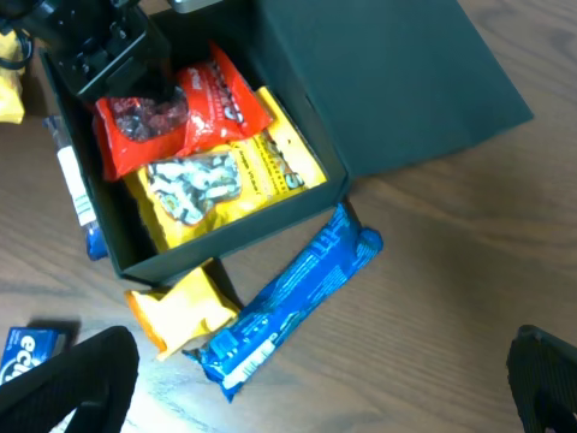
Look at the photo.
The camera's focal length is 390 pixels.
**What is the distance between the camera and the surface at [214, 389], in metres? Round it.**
Roughly 0.33 metres.

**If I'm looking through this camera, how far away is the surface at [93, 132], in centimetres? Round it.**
Roughly 33 centimetres.

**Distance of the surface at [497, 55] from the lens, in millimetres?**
Roughly 417 millimetres.

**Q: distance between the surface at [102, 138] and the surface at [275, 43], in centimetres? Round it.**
Roughly 16 centimetres.

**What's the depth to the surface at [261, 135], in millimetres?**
Roughly 342 millimetres.

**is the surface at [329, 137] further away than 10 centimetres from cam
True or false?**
True.

